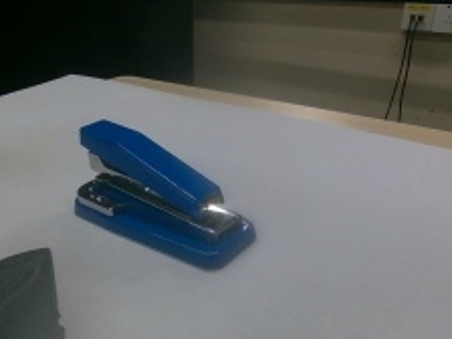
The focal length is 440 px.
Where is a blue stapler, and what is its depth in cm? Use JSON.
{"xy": [150, 200], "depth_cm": 28.4}
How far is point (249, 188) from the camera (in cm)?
34.2
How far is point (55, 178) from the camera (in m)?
0.373
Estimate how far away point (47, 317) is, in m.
0.084
